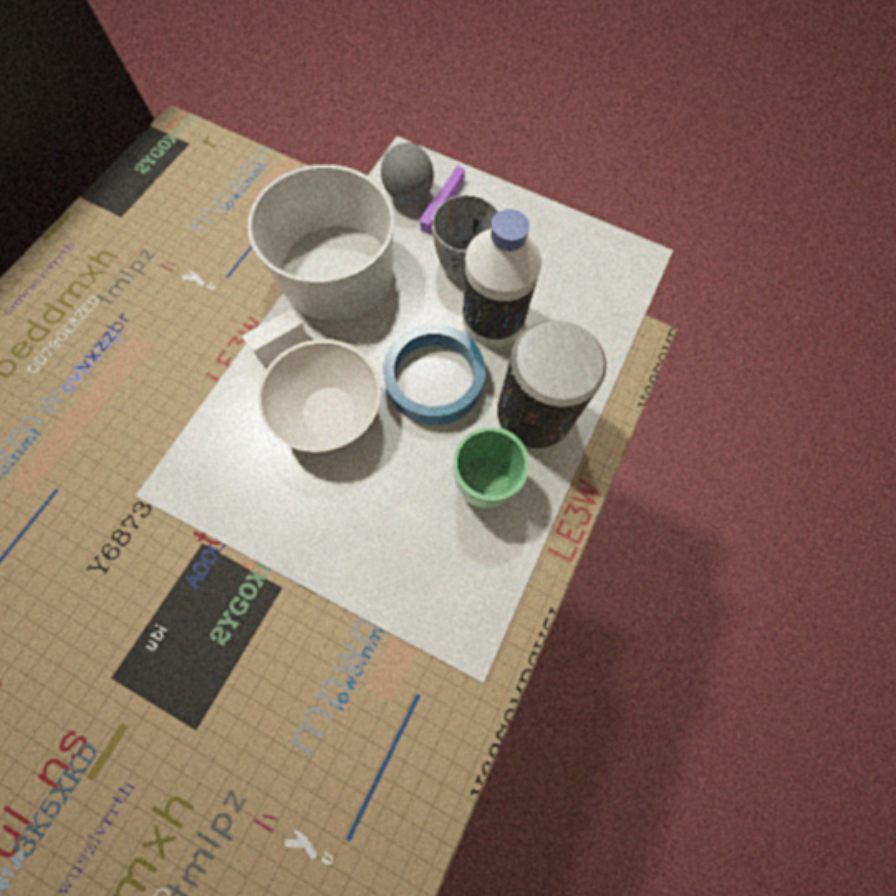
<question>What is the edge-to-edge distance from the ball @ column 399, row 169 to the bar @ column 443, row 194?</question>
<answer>about 8 mm</answer>
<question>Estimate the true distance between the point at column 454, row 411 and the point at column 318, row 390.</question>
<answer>about 134 mm</answer>
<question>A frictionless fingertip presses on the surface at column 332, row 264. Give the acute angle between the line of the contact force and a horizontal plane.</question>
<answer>about 90°</answer>
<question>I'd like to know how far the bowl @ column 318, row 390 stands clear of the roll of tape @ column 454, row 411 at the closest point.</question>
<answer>about 12 mm</answer>
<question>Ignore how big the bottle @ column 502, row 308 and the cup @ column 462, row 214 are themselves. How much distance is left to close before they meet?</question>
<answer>about 7 mm</answer>
